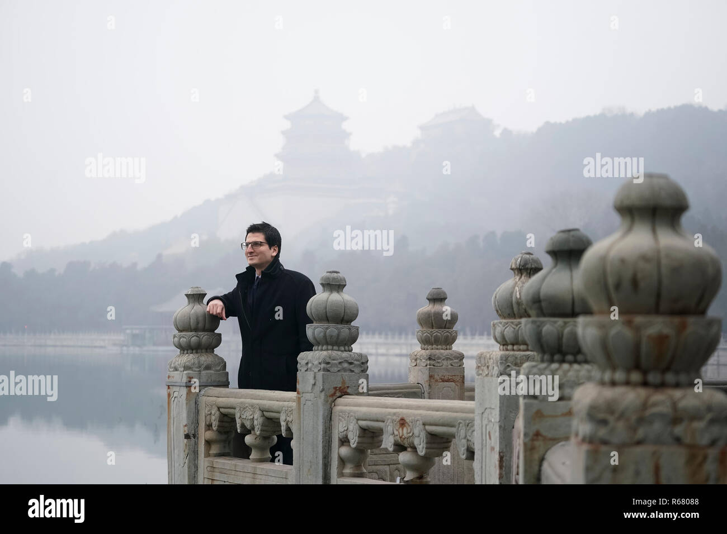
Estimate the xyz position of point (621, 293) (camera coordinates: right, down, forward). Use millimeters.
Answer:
(644, 66, 2213)

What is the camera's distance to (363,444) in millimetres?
5523

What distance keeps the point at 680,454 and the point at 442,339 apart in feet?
23.2

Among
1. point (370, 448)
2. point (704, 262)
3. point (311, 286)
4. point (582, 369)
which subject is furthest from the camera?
point (311, 286)

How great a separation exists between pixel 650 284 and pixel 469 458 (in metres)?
2.42

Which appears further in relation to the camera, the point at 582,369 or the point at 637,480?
the point at 582,369

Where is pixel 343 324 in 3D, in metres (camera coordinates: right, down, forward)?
(-0.13, 0.37, 5.78)

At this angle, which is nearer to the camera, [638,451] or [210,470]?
[638,451]

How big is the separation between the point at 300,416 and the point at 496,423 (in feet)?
7.41

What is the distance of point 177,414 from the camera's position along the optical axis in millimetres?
7109

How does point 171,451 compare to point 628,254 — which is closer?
point 628,254

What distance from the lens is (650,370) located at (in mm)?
2236

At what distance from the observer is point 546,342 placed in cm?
317

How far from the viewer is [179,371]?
23.0 feet

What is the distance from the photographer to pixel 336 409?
5660 millimetres

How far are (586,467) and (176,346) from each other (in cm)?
547

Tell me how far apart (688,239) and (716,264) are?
0.10 m

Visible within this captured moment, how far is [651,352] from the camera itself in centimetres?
220

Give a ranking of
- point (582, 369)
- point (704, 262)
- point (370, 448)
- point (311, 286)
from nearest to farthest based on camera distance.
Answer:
point (704, 262) → point (582, 369) → point (370, 448) → point (311, 286)

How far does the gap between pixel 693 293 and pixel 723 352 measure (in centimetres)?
2216

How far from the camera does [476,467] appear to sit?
4.13 meters

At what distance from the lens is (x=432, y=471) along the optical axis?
8.45 m

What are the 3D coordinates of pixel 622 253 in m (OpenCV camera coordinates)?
(0.64, -0.03, 2.20)
